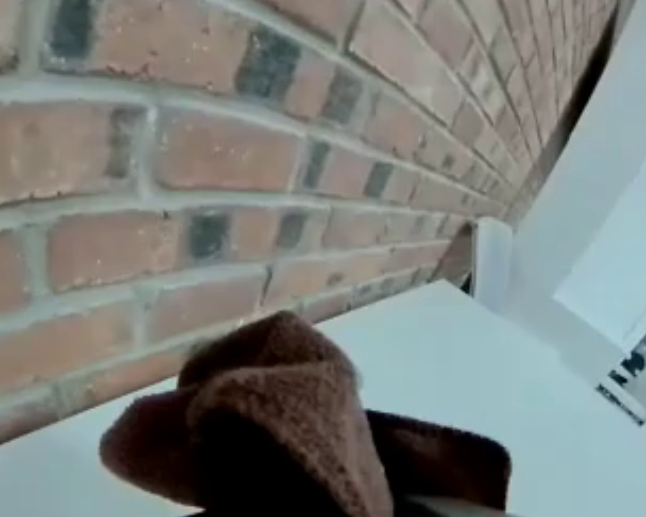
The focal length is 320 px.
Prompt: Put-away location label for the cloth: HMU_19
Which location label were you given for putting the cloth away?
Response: The cloth should go to the location labelled HMU_19.

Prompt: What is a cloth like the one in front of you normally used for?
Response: It is normally used for wiping or drying things.

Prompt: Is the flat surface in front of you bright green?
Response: No, it's white.

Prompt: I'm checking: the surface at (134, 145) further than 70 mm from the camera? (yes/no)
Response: yes

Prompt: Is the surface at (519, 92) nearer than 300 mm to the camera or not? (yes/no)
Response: no

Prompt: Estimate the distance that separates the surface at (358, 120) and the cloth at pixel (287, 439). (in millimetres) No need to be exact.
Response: 279 mm

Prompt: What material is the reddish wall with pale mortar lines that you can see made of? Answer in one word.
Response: Brick

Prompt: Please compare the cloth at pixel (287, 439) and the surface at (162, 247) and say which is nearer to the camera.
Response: the cloth at pixel (287, 439)

